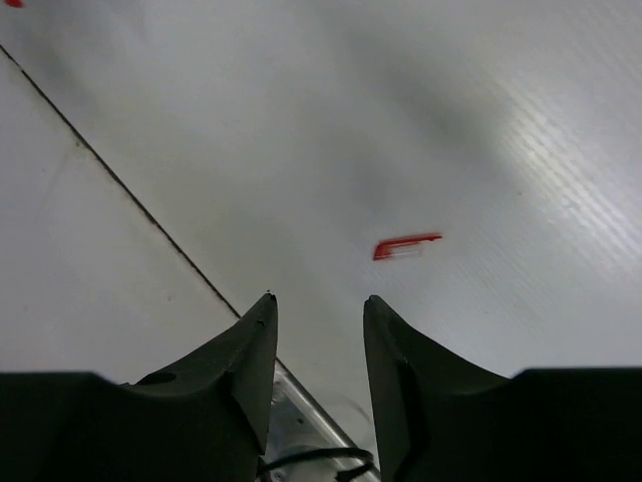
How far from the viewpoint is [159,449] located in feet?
0.159

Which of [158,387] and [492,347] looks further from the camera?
[492,347]

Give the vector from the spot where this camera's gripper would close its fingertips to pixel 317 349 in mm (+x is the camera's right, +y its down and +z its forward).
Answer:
(-6, 66, 184)

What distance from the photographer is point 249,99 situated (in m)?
0.292

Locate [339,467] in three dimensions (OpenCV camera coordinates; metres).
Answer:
(0.010, 0.188, 0.333)

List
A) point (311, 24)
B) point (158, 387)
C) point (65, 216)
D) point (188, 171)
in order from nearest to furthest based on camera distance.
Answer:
point (158, 387) < point (311, 24) < point (188, 171) < point (65, 216)

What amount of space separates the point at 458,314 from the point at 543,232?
0.079 m

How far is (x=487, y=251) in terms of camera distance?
26.3 cm

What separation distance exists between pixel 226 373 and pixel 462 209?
22.0cm

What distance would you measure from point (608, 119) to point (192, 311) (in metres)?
0.346

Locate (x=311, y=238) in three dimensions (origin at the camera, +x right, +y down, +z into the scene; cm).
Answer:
(-1.3, -0.6, 30.6)

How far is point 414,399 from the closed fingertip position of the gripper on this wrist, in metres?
0.082

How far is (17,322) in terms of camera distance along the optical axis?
0.469 metres

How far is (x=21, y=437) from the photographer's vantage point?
31 millimetres

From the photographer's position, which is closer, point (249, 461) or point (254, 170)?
point (249, 461)

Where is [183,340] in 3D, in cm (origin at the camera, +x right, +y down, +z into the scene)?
(-14.1, 9.2, 38.0)

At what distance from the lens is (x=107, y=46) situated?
0.321m

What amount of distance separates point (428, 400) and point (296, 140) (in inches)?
9.90

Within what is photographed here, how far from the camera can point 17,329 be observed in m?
0.474

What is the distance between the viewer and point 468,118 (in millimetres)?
245

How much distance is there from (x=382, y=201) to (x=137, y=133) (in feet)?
0.716

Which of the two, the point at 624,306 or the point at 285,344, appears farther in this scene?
the point at 285,344

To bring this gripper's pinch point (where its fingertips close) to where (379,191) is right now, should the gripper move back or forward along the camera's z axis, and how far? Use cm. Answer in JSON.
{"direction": "forward", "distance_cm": 12.8}

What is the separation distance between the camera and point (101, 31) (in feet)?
1.047

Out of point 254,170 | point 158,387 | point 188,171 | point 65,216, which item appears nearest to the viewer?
point 158,387

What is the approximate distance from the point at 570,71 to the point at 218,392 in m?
0.251

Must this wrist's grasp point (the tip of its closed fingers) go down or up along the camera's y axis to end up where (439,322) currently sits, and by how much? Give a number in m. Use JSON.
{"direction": "down", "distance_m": 0.035}
